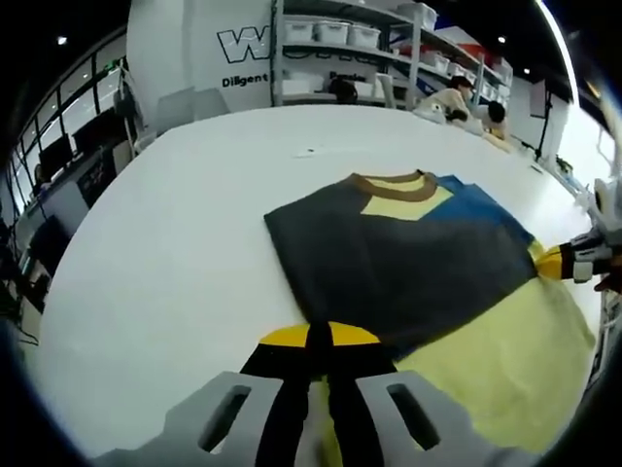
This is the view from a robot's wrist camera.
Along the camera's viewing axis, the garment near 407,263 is 15.0 centimeters out.
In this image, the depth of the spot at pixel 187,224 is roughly 19.5 centimeters.
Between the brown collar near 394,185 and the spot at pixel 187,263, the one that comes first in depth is the spot at pixel 187,263.
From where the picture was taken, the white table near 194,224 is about 19.5 centimeters away.
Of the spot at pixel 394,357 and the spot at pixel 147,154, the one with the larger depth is the spot at pixel 147,154.
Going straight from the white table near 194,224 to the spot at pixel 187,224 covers 1.1 centimeters.
